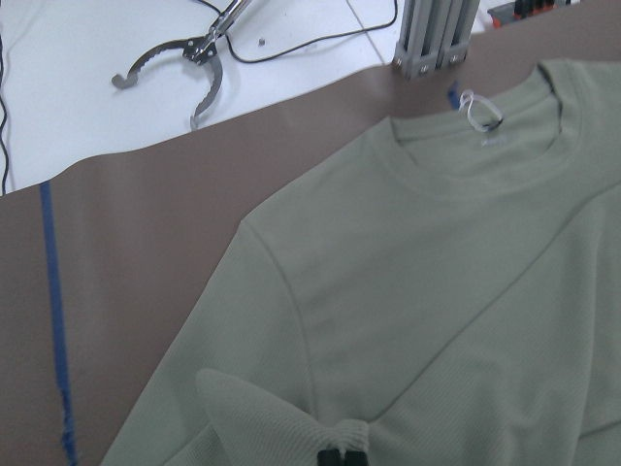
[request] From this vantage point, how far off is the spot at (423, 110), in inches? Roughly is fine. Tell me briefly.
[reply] Looks like 17 in.
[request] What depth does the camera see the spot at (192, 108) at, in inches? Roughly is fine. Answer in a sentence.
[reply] The camera is 23 in from the spot at (192, 108).
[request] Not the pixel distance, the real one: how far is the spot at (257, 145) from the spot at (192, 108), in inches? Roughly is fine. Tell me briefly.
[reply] Roughly 8 in in a straight line.
